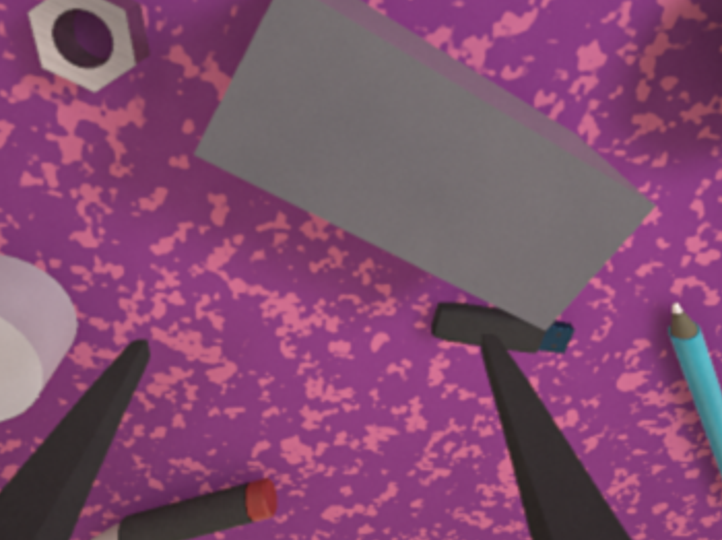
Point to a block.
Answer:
[417,153]

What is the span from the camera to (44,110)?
17.2 cm

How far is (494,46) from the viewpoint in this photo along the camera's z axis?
0.164 m

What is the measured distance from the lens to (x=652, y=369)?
239 mm

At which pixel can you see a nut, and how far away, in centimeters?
[67,44], 15.4 centimeters

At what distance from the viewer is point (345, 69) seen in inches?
4.55

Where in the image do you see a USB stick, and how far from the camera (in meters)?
[510, 328], 0.214 meters

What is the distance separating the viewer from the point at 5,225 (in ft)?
0.636

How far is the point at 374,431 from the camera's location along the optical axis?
0.832ft

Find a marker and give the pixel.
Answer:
(188, 518)

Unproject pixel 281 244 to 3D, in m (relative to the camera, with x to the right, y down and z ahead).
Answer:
(-0.028, -0.011, 0.201)

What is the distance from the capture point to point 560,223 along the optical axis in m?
0.138

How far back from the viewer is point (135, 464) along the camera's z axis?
260 millimetres
